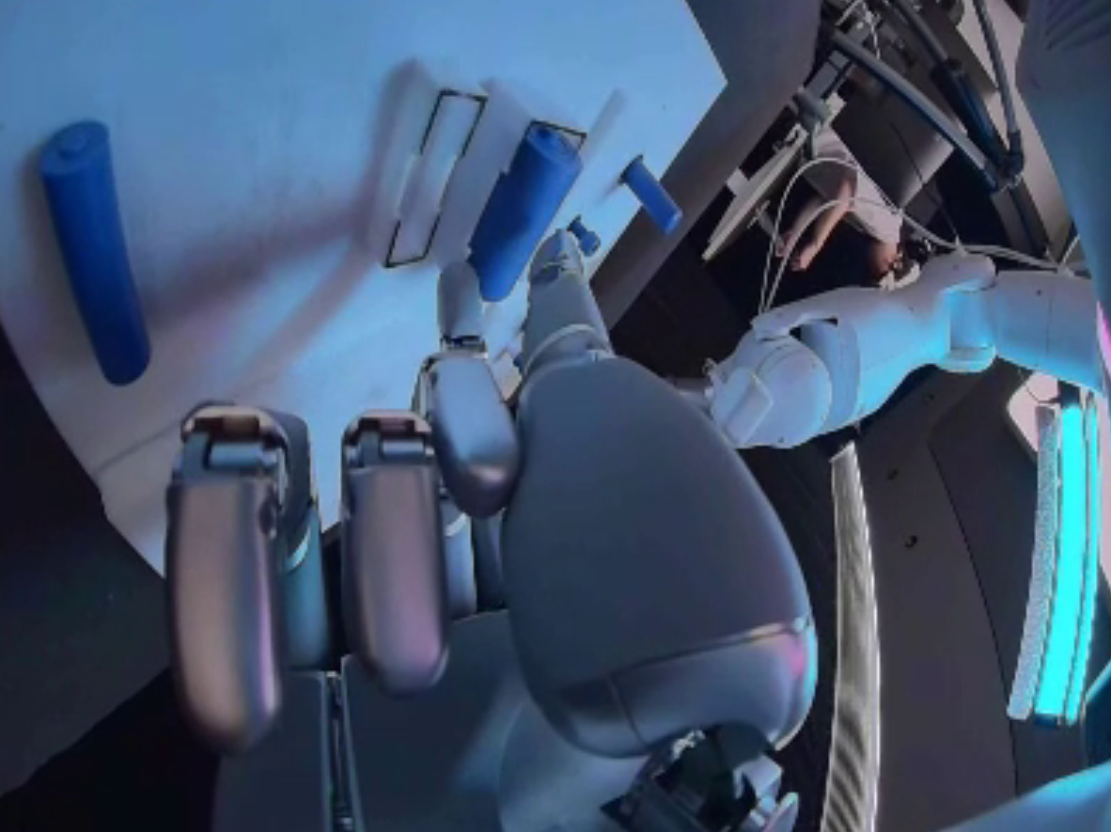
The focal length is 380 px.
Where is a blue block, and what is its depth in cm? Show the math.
Pixel: (523, 215)
Edge pixels: (492, 197), (546, 227)
Span in pixels = sqrt((546 - 492)**2 + (227 - 197)**2) = 62 px
Physical span ~ 2.2 cm
Depth = focal length * physical span / span in pixels = 380 * 2.2 / 62 = 13.5 cm
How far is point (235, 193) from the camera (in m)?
0.072
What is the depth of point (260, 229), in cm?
8.5
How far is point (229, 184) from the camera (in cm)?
7.0
